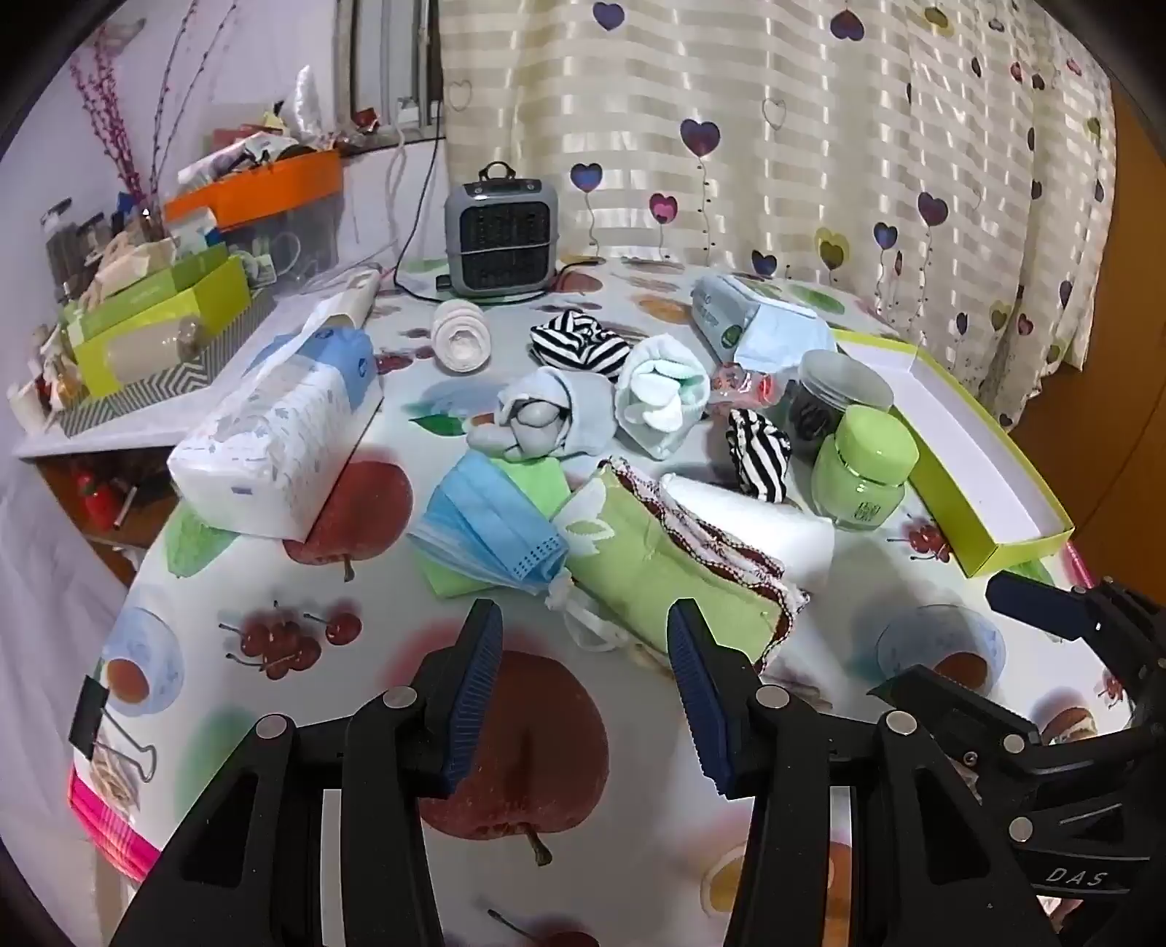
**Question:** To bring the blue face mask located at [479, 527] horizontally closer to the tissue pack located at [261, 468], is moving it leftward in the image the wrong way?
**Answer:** No.

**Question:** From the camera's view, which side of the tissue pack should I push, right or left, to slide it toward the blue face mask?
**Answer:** Left.

